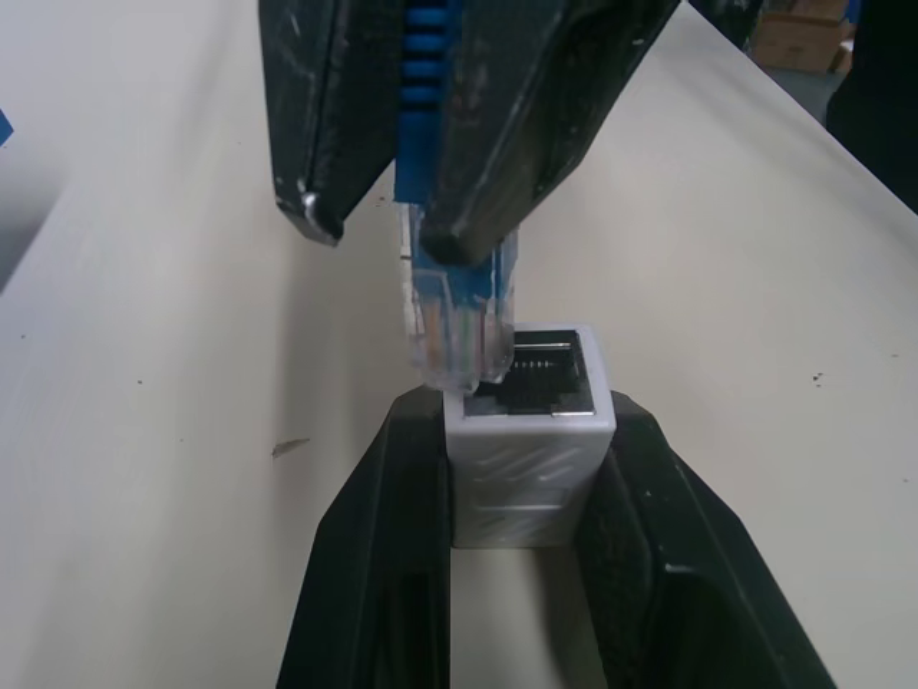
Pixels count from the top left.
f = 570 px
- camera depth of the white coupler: 6.8 centimeters
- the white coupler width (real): 2.0 centimeters
